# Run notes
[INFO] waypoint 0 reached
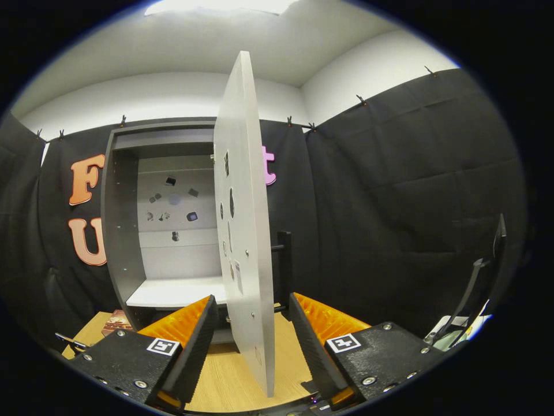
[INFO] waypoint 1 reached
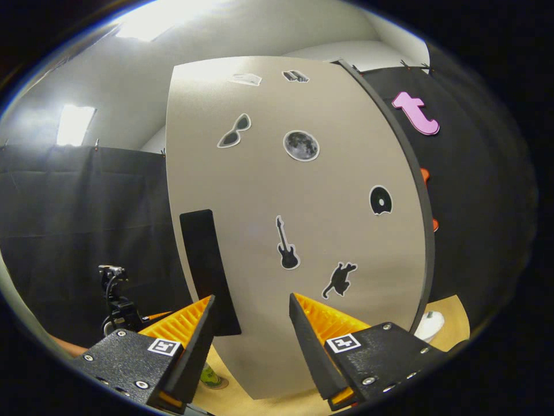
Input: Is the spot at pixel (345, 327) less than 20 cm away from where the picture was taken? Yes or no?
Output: yes
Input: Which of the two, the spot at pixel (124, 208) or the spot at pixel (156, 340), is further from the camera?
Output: the spot at pixel (124, 208)
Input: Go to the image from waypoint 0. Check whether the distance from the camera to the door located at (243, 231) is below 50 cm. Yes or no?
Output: yes
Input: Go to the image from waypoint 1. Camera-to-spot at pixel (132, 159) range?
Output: approximately 82.0 cm
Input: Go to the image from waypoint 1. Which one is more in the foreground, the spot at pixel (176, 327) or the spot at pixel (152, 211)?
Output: the spot at pixel (176, 327)
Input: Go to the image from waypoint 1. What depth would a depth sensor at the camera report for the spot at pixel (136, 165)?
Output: approximately 80.8 cm
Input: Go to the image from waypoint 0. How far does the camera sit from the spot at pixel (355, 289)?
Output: approximately 97.7 cm
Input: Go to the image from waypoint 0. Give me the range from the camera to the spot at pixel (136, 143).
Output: approximately 40.0 cm
